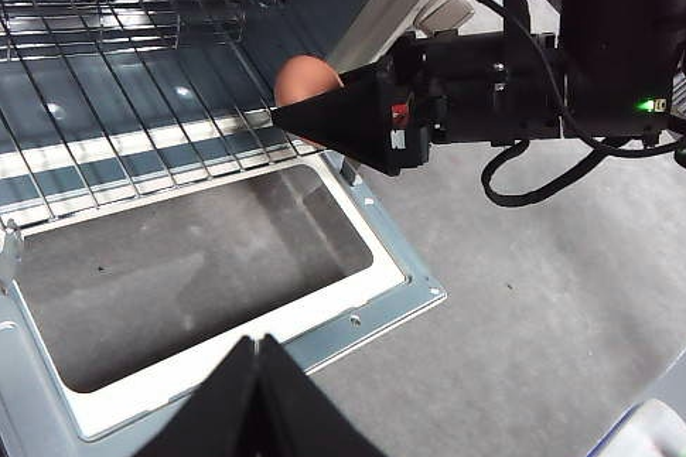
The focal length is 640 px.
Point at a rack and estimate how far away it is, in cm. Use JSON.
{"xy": [108, 91], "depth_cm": 43.3}
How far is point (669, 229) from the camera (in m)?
0.728
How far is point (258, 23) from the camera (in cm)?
52.2
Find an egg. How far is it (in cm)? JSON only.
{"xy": [306, 77], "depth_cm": 39.2}
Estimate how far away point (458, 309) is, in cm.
50.0
